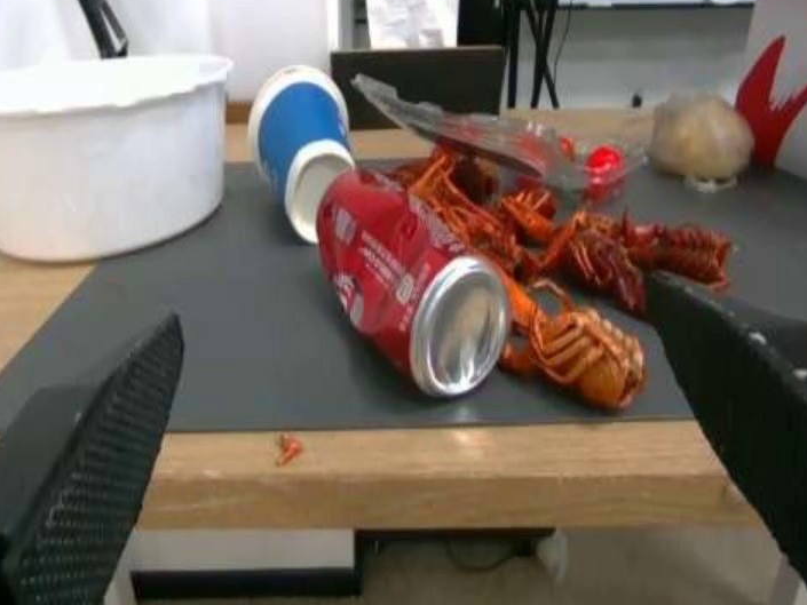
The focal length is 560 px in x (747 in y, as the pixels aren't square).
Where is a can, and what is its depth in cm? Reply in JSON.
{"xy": [419, 293], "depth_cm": 25.2}
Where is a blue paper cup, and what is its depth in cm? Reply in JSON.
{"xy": [297, 116], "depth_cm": 44.1}
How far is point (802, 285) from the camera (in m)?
0.356
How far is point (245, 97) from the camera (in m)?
0.818
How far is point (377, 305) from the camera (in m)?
0.287
